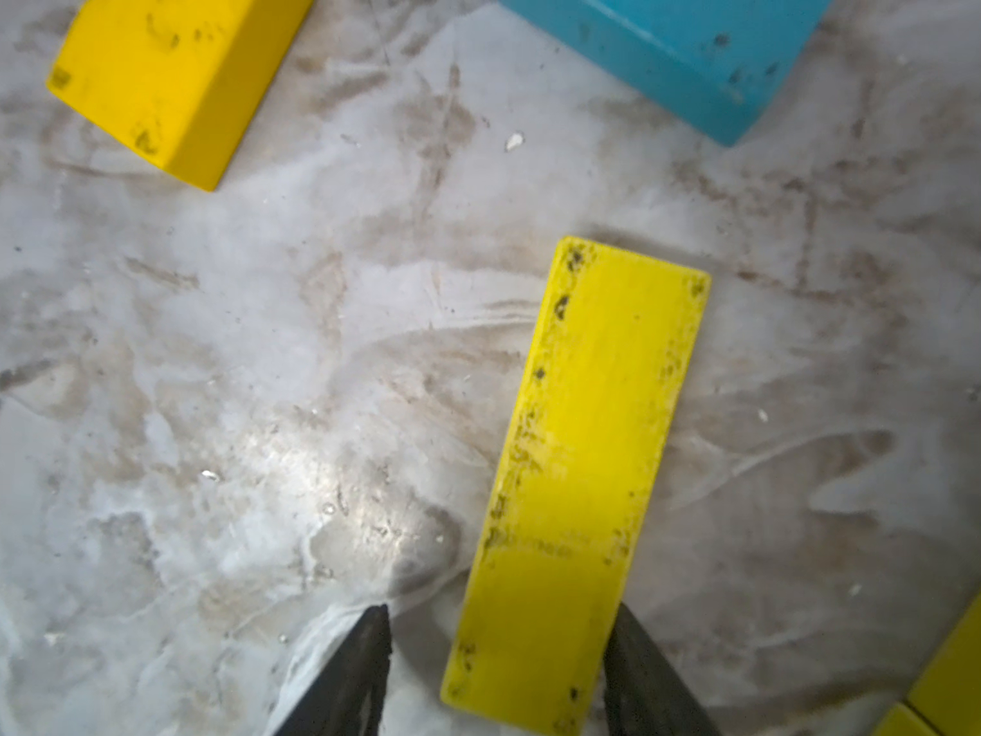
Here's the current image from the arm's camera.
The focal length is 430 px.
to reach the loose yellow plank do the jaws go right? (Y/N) Y.
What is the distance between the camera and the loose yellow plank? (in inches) About 3.3in.
